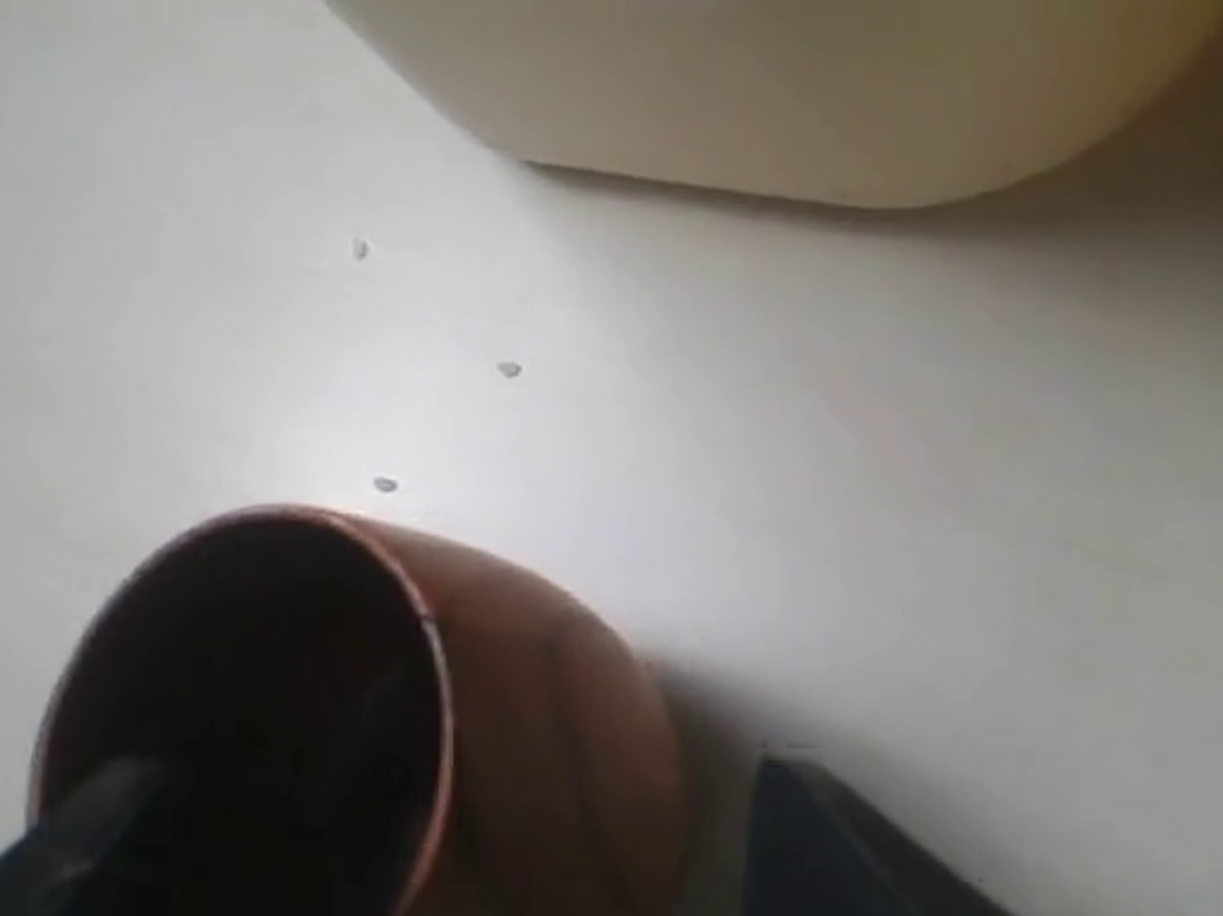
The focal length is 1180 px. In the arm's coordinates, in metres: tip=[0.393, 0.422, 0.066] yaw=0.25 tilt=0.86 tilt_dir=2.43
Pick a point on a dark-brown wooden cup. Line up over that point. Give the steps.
Dark-brown wooden cup: at (540, 766)
Where the gripper would land: (543, 846)
Gap right in the picture ≈ -0.002 m
Gap up in the picture ≈ 0.009 m
Picture right, in the arm's axes = (cos(yaw), sin(yaw)) = (cos(0.25), sin(0.25)) = (0.969, 0.247)
Picture up, in the arm's axes = (-sin(yaw), cos(yaw)) = (-0.247, 0.969)
Move = gap right * picture right + gap up * picture up = -0.002 * (0.969, 0.247) + 0.009 * (-0.247, 0.969) = (-0.004, 0.008) m
Goal = tip + move = (0.393, 0.422) + (-0.004, 0.008) = (0.389, 0.430) m
Distance to move = sqrt((-0.004)^2 + 0.008^2) = 0.009 m
Lined up to begin with (within 0.02 m)? 0.009 < 0.02, so yes
